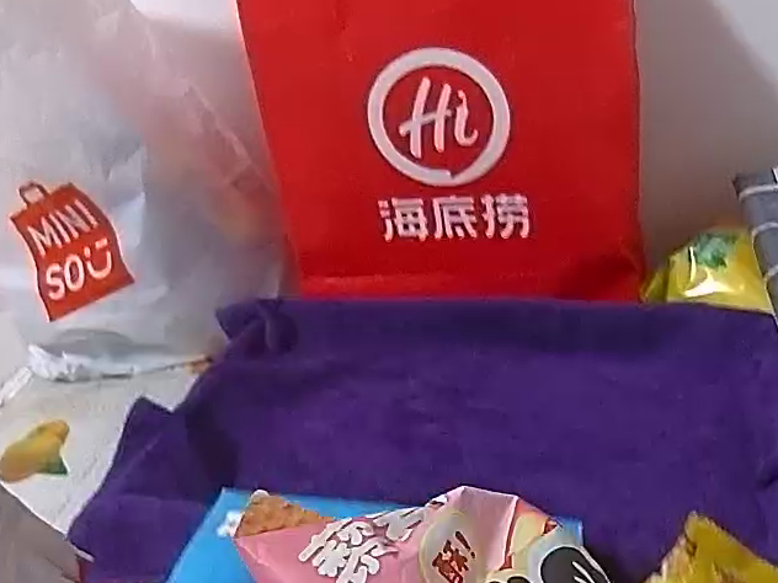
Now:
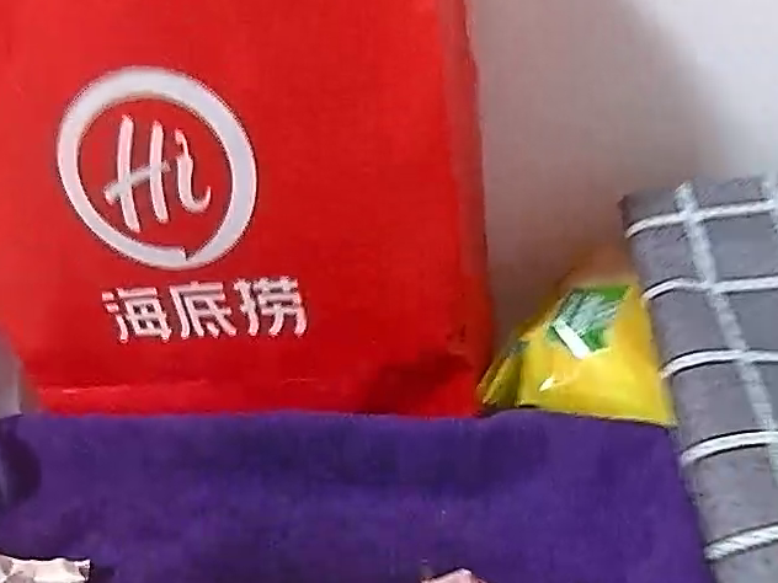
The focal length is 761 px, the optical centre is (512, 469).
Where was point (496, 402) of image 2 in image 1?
[651, 299]
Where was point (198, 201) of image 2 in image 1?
[468, 138]
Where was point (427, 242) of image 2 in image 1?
[615, 178]
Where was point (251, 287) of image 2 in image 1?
[494, 201]
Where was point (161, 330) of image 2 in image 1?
[420, 231]
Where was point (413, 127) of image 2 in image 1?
[611, 101]
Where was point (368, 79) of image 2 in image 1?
[585, 70]
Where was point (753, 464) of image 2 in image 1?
out of view
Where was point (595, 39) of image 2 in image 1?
[716, 66]
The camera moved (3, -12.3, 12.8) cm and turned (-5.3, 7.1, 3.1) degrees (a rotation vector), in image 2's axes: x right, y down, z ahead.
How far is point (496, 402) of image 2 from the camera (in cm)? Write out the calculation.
Match in image 1: (651, 299)
Lens distortion: small
Without the rotation = (651, 299) rotated by (5.3, -7.1, -3.1) degrees = (546, 221)
Shift in y = 221 − 402 = -181 px
Pixels from centre = 221 − 469 = -248 px
Depth = (focal length × move down − pixels from centre × move ahead) / shift = (761 × (-12.3) − (-248) × 12.8) / (-181) = (-9360.3 − (-3174.4)) / (-181) = -6185.9 / (-181) = 34.2 cm
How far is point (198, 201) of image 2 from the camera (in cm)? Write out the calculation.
Match in image 1: (468, 138)
Lens distortion: too large to triangulate
Estimated depth ≈ 25.1 cm
